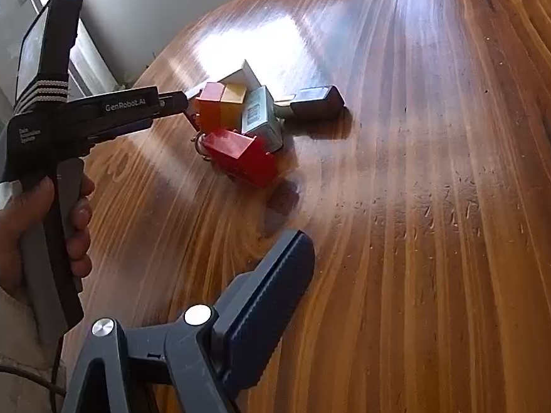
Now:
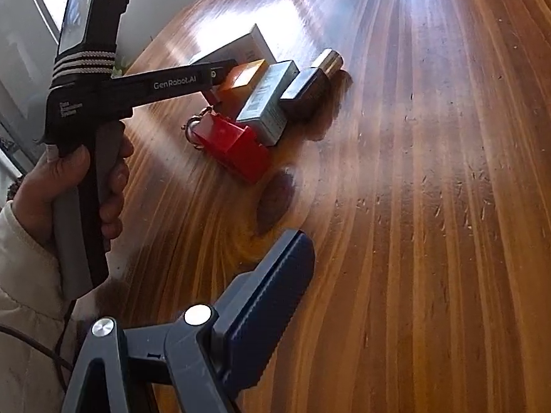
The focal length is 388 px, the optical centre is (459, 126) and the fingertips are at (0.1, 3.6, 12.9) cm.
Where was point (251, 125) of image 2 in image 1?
[257, 135]
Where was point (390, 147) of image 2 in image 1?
[385, 156]
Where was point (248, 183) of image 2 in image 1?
[257, 188]
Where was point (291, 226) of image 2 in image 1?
[293, 227]
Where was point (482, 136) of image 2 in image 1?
[469, 145]
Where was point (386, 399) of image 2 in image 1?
[379, 378]
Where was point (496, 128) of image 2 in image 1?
[481, 137]
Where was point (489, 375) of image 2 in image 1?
[471, 355]
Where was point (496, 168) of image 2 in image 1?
[480, 172]
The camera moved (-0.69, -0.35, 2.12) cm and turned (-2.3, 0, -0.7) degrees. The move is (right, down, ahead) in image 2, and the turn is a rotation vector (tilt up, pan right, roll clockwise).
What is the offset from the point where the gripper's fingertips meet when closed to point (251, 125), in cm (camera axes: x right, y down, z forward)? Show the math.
Match in image 1: (257, 135)
Lens distortion: too large to triangulate
Depth by eye ~ 22.9 cm
Right of the camera ~ -13.8 cm
Down from the camera ~ -0.1 cm
Offset = (right, down, depth) - fingertips = (-13.8, -0.1, 22.9) - (0.1, 3.6, 12.9) = (-13.9, -3.7, 10.0) cm
Between the fingers? no
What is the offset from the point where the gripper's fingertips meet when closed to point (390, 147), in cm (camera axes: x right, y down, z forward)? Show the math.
Match in image 1: (385, 156)
Lens distortion: small
Corrected for the turn = (385, 156) rotated by (2.3, 0, 0.7) degrees = (385, 139)
Shift in y = 139 - 147 = -8 px, too small to triangulate
Depth by eye ~ 21.3 cm
Right of the camera = (x - centre x) * depth / focal length = (390 - 459) * 21.3 / 388 = -3.8 cm
Down from the camera = (y - centre y) * depth / focal length = (147 - 126) * 21.3 / 388 = 1.2 cm
Offset = (right, down, depth) - fingertips = (-3.8, 1.2, 21.3) - (0.1, 3.6, 12.9) = (-3.9, -2.4, 8.4) cm
Between the fingers? no
